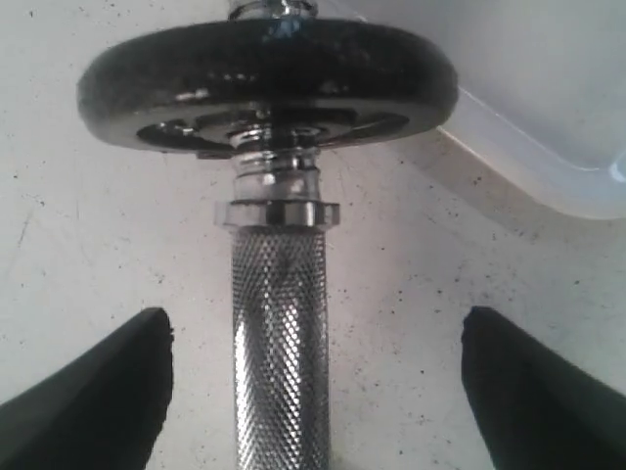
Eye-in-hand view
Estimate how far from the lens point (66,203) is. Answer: Roughly 17.6 centimetres from the viewpoint.
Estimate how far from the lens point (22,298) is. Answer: Roughly 17.5 centimetres from the viewpoint.
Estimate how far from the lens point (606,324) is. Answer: Roughly 16.4 centimetres from the viewpoint.
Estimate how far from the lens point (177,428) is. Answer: Roughly 17.0 centimetres from the viewpoint.
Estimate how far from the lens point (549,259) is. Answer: Roughly 16.7 centimetres from the viewpoint.
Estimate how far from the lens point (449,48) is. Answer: Roughly 17.1 centimetres from the viewpoint.
